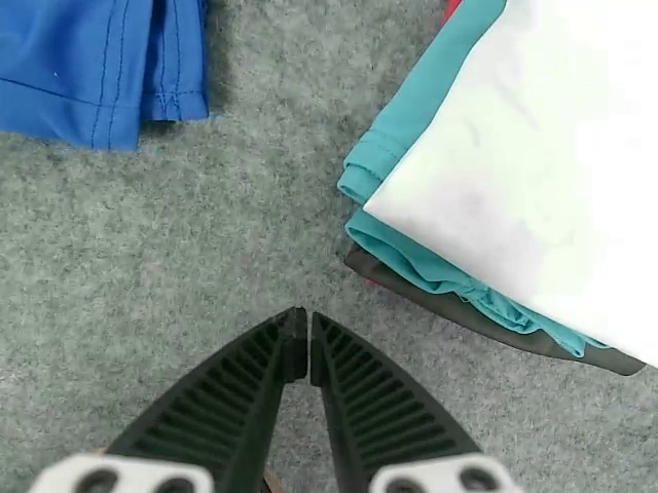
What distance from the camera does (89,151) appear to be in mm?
223

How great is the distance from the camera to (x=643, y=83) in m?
0.187

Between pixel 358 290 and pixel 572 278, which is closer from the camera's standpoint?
pixel 572 278

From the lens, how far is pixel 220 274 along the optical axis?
0.776 feet

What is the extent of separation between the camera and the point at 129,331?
0.230m

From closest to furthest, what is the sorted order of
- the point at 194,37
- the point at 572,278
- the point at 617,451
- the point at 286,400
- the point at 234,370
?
the point at 234,370 → the point at 572,278 → the point at 194,37 → the point at 286,400 → the point at 617,451

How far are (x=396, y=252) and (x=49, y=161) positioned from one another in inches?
6.66

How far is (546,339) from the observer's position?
8.86 inches

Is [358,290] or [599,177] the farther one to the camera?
[358,290]

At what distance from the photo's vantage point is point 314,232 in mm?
244

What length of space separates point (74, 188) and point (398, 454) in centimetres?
20.7

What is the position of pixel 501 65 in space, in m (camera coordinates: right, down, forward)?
(0.066, -0.074, 0.189)

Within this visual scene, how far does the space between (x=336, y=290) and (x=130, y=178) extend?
117 millimetres

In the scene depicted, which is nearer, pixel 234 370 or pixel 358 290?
pixel 234 370

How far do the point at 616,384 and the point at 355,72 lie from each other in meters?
0.238

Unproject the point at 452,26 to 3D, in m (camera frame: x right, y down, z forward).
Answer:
(0.051, -0.099, 0.209)

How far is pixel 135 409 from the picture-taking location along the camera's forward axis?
23.2 centimetres

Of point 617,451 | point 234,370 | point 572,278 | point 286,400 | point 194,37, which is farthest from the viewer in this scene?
point 617,451

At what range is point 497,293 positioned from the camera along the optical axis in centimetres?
21.1

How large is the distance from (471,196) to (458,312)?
0.068 meters

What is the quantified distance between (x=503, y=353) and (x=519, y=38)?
16.6 centimetres

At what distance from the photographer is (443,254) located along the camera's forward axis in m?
0.187

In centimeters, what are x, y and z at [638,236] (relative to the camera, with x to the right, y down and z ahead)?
(11.9, -0.4, 18.5)
